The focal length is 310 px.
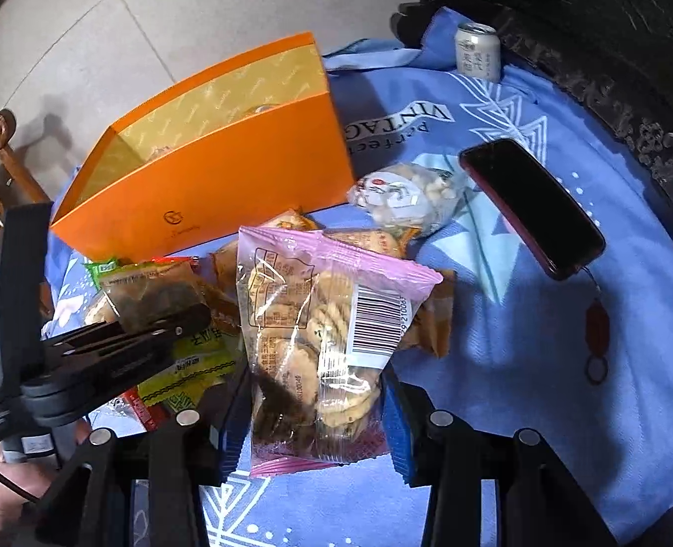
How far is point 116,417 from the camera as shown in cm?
22.7

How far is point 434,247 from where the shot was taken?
0.233 m

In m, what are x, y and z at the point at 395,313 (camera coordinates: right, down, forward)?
(0.023, 0.015, 0.116)

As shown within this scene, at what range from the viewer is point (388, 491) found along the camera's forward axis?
15.9 centimetres

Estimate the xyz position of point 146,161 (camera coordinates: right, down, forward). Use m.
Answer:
(-0.312, -0.191, 0.417)

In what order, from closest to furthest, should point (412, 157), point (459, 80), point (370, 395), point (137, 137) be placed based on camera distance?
point (370, 395) < point (412, 157) < point (459, 80) < point (137, 137)

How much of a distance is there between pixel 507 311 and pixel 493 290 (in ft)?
0.065

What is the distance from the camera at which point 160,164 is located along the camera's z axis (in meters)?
0.209

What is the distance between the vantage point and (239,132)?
0.660ft

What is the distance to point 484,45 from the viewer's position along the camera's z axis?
0.937 ft

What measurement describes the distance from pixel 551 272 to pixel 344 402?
198mm

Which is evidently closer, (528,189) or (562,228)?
(562,228)

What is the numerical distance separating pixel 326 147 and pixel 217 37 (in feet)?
1.247

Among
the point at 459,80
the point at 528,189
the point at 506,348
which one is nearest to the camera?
the point at 506,348

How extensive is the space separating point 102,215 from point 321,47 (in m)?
0.436

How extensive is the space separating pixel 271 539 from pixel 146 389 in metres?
0.139

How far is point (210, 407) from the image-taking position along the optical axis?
0.257 feet

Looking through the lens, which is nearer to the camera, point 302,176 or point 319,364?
point 319,364

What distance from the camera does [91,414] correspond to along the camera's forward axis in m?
0.234

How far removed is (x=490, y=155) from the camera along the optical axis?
0.268 m

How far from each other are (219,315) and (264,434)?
134 millimetres

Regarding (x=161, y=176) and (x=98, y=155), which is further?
(x=98, y=155)

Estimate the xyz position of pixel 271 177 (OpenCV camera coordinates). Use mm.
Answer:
(-54, -81, 245)
